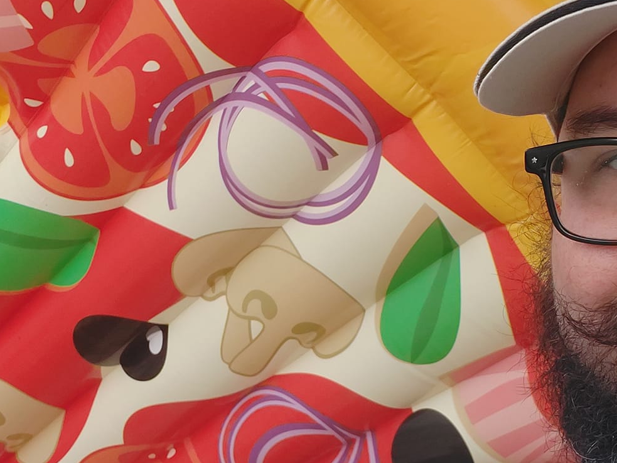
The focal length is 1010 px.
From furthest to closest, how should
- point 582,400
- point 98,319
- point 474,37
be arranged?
point 98,319, point 474,37, point 582,400

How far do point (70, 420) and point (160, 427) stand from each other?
8.4 inches

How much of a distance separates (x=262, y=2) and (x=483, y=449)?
0.87 m

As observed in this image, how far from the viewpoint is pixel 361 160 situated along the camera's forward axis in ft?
5.69

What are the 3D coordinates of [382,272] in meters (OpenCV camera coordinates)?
(0.13, 0.07, 1.76)

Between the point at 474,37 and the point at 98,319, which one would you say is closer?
the point at 474,37

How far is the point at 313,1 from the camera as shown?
1.66m

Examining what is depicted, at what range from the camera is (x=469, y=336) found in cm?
174

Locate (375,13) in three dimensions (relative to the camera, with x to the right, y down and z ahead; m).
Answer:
(0.11, -0.35, 1.63)

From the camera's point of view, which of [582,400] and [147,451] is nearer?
[582,400]

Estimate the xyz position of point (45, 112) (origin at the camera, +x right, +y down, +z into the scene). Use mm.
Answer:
(-475, -216, 1895)

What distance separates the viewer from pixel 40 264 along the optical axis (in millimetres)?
1948

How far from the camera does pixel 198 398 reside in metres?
1.92

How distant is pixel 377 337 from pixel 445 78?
479 millimetres

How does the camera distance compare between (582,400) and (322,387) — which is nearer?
(582,400)

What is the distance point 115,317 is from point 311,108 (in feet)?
1.86

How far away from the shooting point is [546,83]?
1.13 meters

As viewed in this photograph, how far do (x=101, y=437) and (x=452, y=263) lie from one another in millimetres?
789

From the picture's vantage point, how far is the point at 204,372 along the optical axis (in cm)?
189

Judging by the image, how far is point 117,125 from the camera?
1788 mm

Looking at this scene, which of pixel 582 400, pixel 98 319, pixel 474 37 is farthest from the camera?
pixel 98 319

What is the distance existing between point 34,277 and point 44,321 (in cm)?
9

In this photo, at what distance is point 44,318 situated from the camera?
6.51ft
